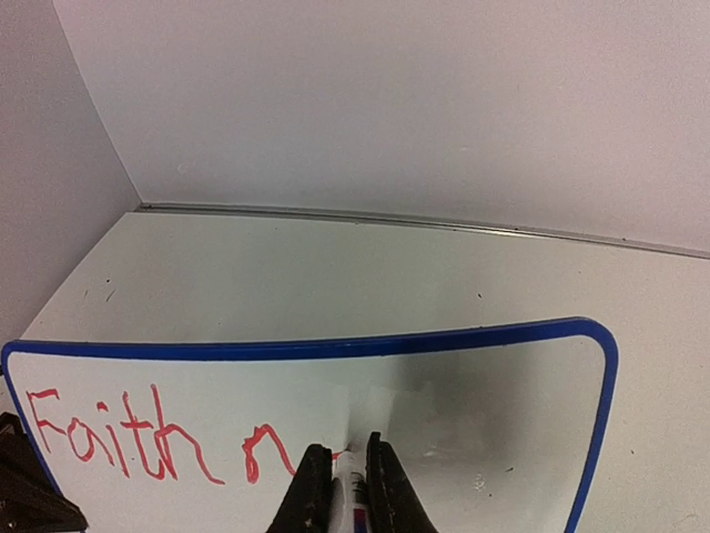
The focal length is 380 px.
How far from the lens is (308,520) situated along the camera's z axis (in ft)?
0.200

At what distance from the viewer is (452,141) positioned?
417 mm

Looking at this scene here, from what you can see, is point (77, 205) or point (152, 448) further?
point (77, 205)

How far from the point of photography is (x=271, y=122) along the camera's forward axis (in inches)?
18.97

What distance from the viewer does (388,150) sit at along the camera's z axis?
0.456 meters

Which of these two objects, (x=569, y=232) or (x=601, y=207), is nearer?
(x=601, y=207)

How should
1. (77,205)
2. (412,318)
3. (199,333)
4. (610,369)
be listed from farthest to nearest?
(77,205) > (199,333) > (412,318) > (610,369)

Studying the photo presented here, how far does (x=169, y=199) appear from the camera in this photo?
2.220 feet

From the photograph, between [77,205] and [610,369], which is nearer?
[610,369]

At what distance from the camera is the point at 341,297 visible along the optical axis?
414 mm

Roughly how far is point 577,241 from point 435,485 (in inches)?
15.20

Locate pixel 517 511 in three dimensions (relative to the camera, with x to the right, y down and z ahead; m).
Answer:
(0.076, 0.108, 0.134)

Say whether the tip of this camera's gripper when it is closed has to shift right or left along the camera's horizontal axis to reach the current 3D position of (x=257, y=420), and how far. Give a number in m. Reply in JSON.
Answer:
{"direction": "left", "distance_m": 0.035}

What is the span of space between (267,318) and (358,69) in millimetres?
296

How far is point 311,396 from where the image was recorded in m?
0.129

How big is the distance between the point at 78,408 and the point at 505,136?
445 millimetres

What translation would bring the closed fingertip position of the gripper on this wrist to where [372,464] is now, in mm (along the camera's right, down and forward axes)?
(4, -5, -13)

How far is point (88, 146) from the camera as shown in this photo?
1.875 ft

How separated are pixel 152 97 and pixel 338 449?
0.589m

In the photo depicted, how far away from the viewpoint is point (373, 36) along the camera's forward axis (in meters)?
0.356

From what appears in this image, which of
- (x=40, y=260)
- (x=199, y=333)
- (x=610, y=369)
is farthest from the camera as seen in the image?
(x=40, y=260)

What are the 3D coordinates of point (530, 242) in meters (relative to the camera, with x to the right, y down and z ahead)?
(0.221, -0.031, 0.421)

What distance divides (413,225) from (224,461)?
1.316ft

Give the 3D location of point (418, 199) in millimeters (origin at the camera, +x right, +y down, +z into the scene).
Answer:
(95, -91, 492)

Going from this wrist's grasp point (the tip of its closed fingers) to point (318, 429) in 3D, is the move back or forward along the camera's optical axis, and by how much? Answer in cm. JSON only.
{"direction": "forward", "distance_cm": 3.8}

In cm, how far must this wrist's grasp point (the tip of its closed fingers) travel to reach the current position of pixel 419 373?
4.0

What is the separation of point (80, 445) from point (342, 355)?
15.4 cm
